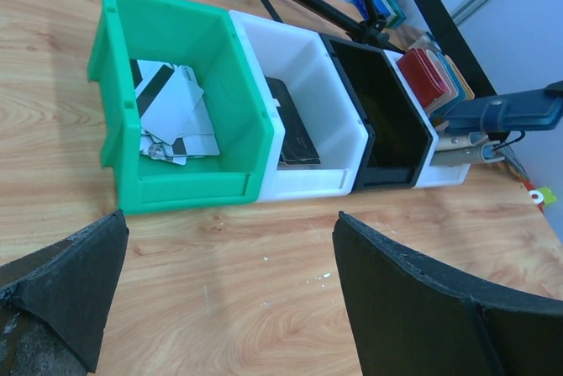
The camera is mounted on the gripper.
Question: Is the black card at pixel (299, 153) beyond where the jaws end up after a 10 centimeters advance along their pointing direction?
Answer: Yep.

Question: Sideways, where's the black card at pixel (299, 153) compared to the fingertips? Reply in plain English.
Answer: 7.1 centimeters to the right, approximately.

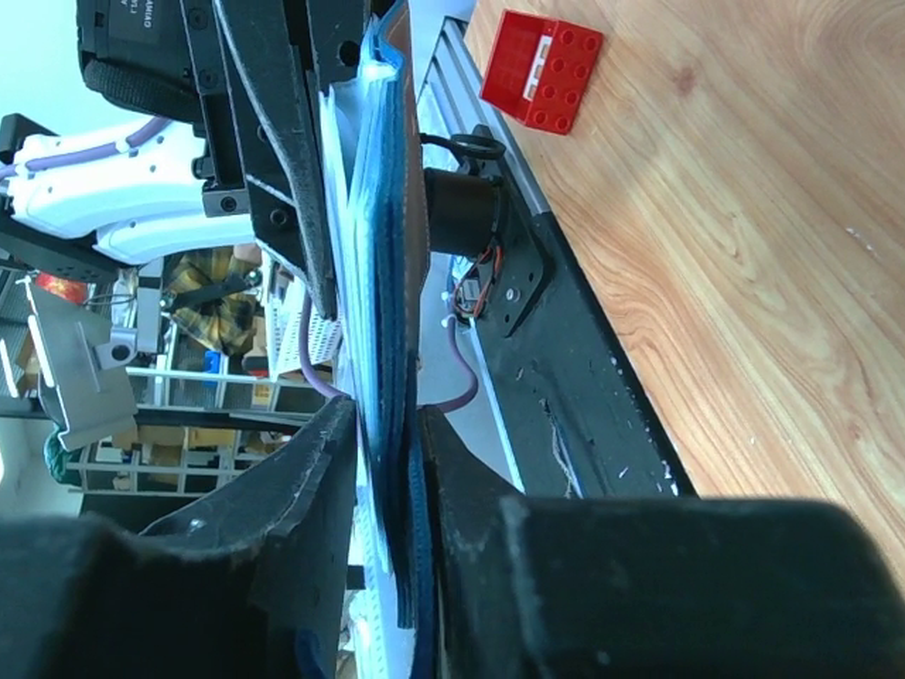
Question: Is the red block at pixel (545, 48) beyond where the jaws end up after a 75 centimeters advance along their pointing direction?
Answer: Nope.

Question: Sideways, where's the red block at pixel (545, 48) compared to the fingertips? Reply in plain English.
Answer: 9.1 centimeters to the right, approximately.

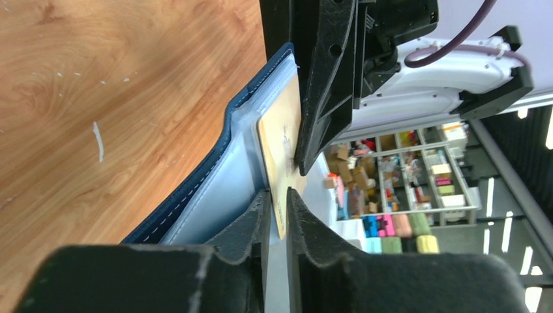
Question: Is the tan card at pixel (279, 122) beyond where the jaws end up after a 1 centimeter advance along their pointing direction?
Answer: Yep.

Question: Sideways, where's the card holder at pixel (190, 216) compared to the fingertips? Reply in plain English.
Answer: 2.9 centimeters to the left, approximately.

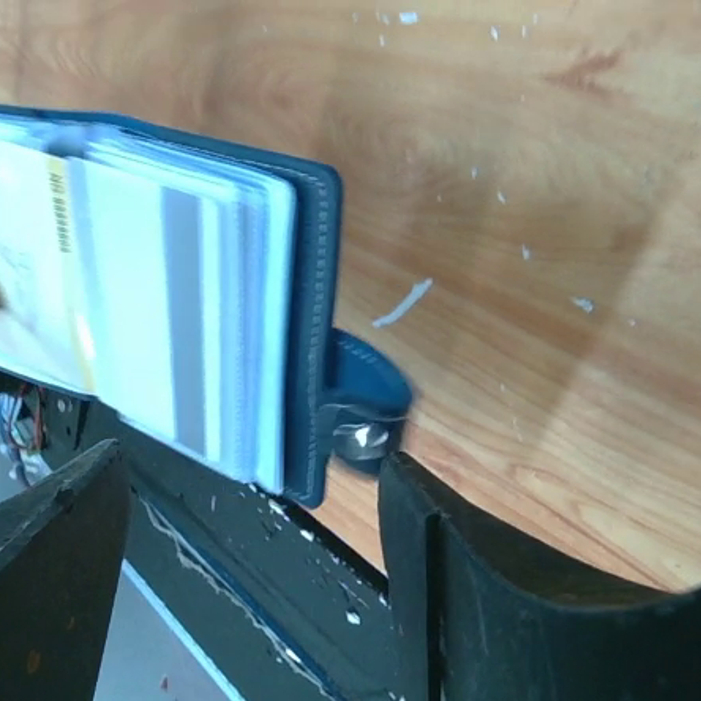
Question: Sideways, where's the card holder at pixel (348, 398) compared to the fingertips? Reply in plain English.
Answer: 2.5 centimeters to the right, approximately.

